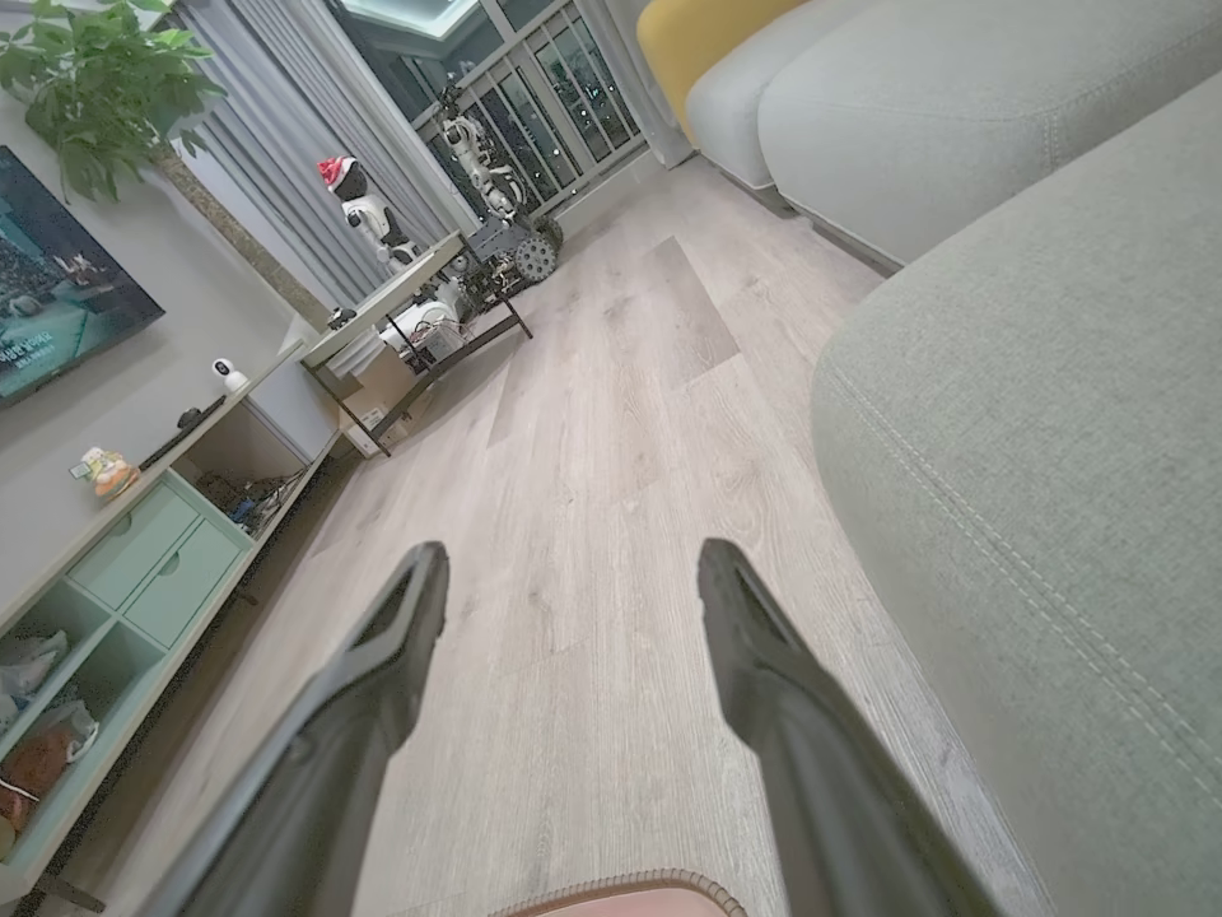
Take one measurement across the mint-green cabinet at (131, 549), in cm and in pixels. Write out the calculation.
True span ≈ 33.5 cm
Endpoints: (92, 594), (180, 495)
Span in the image = √((180 − 92)² + (594 − 495)²) = 132 px
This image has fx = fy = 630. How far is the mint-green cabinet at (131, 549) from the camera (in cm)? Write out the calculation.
Depth = focal length × true span ÷ span in the image = 630 × 33.5 ÷ 132 = 159.9 cm
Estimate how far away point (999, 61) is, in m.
0.656
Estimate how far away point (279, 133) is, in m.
3.394
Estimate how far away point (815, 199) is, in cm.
125.4
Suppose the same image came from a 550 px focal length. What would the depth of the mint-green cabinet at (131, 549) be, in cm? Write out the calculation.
Depth = focal length × true span ÷ span in the image = 550 × 33.5 ÷ 132 = 139.6 cm
